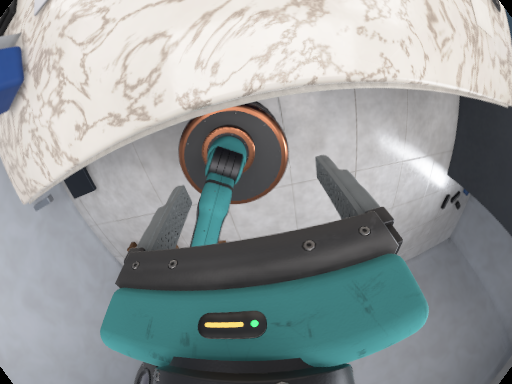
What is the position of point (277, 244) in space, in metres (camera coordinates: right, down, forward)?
(0.007, 0.018, 0.062)

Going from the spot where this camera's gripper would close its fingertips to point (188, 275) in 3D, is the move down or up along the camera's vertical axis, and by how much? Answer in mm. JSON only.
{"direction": "down", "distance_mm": 38}

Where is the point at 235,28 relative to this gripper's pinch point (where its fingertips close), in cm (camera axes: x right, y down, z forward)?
(-4.0, -35.0, 14.5)

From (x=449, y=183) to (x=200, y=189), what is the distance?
3.15 metres

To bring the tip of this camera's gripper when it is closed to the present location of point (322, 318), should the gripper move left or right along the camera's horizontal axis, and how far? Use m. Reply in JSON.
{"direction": "right", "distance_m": 0.021}

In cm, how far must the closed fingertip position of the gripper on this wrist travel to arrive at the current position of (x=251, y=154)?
74.7

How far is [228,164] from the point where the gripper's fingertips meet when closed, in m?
0.54

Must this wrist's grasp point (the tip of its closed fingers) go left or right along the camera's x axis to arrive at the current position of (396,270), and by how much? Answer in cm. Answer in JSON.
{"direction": "right", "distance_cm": 4.6}

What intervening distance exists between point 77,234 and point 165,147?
1.77 metres

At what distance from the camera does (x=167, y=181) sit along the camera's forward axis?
1.48 m

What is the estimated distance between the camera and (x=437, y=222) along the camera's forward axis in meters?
2.07

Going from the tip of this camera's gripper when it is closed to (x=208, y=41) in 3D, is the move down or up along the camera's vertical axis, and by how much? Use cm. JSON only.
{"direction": "up", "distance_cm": 32.5}

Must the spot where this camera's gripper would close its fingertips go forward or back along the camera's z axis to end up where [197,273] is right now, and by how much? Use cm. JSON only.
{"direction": "back", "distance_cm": 9.5}

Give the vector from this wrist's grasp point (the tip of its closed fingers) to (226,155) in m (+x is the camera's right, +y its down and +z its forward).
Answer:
(-0.105, -0.127, 0.530)

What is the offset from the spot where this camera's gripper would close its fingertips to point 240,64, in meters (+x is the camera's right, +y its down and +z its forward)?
(-0.029, -0.274, 0.194)

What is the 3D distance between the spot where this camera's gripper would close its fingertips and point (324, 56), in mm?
394

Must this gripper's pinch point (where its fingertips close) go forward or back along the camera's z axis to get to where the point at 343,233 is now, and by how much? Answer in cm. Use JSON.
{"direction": "back", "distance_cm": 9.4}

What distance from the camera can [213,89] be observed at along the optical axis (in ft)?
1.23

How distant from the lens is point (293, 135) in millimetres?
1323

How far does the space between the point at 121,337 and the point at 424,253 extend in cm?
434.2
